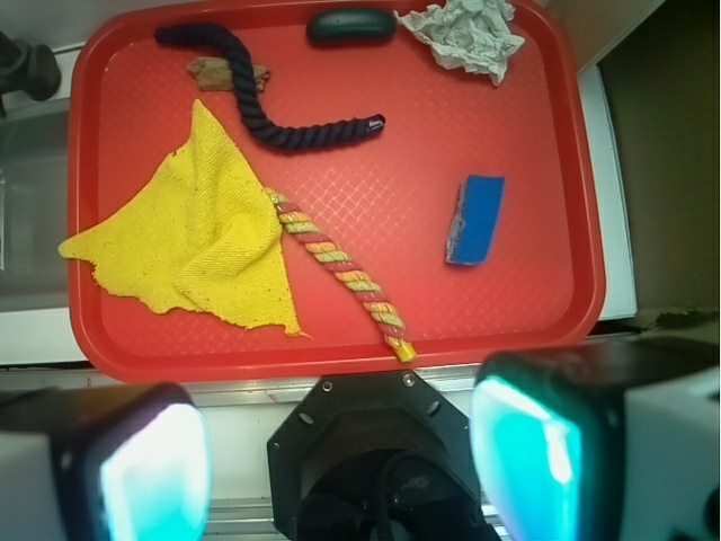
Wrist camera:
Need depth of point (x=526, y=187) from the camera. [centimeters] Tell me briefly.
Answer:
From where the picture was taken, point (x=526, y=187) is about 34.2 centimetres away.
Do you have the tray in sight?
Answer:
Yes
